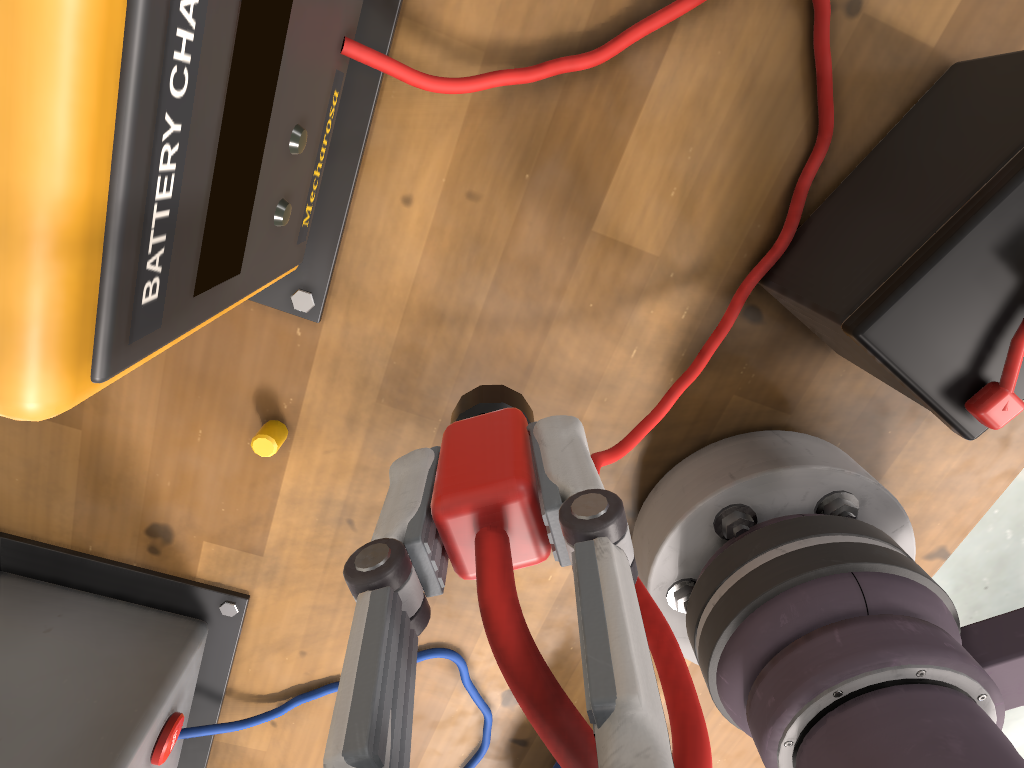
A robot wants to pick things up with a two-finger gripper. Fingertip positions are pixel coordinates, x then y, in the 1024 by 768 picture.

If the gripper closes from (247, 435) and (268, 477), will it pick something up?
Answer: No

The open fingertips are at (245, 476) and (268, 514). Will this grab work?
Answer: No

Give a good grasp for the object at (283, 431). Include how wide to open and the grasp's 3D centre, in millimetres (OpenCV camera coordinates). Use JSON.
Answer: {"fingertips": [[246, 414], [300, 449]], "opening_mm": 38, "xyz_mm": [-149, 30, 353]}

